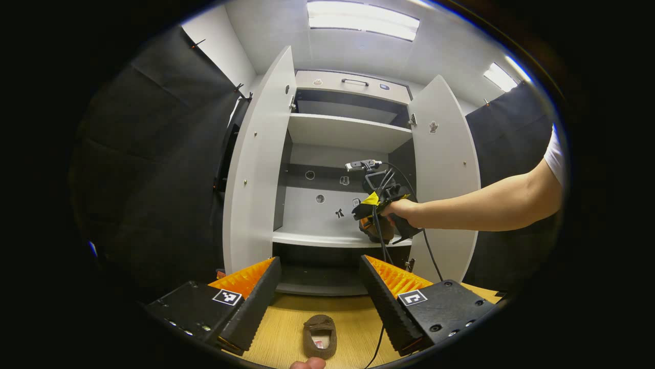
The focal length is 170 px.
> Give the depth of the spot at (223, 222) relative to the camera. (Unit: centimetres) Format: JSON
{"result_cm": 18.7}
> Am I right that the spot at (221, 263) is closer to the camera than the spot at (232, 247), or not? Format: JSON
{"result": false}
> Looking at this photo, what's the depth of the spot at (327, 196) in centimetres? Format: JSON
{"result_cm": 72.4}
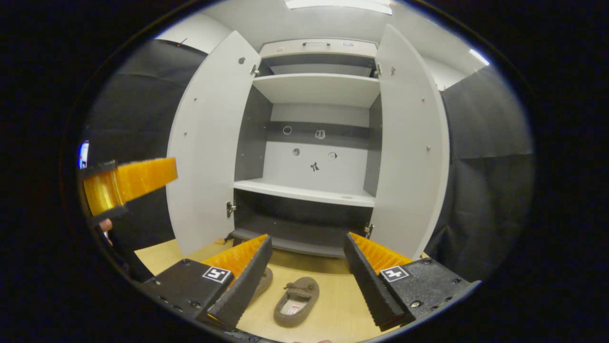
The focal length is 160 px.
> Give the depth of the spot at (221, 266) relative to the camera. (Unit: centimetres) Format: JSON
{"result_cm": 7.7}
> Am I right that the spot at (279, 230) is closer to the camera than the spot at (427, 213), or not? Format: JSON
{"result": false}
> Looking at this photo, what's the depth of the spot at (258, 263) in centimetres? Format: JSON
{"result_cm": 9.9}
